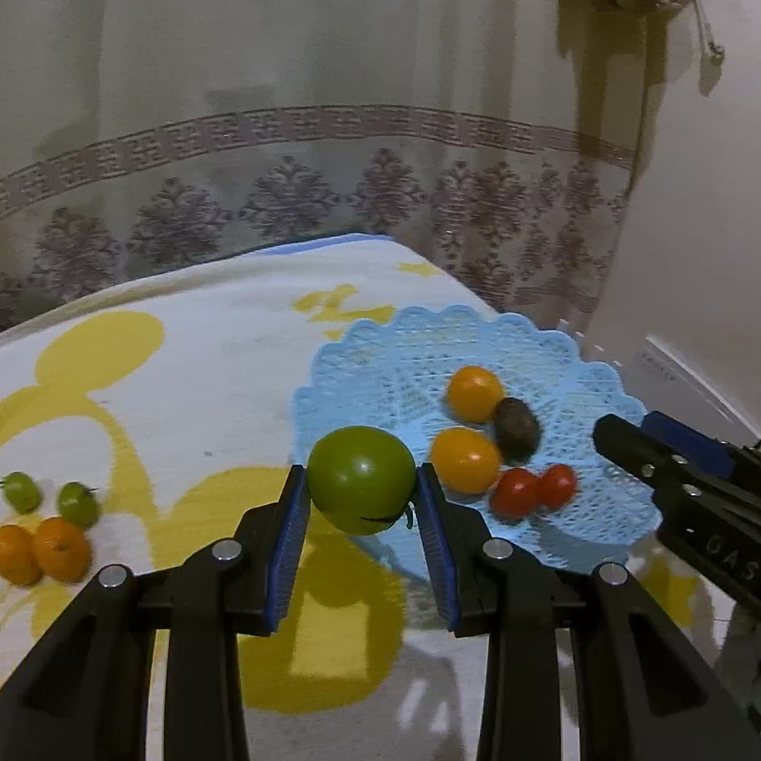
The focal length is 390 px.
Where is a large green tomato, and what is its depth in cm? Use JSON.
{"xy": [360, 471], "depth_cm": 10.8}
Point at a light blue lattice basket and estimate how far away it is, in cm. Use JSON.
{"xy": [385, 377], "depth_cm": 27.1}
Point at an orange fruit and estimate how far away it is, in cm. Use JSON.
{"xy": [61, 548], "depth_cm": 15.5}
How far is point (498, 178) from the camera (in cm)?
53.4
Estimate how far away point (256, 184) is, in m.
0.468
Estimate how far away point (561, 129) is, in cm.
62.6
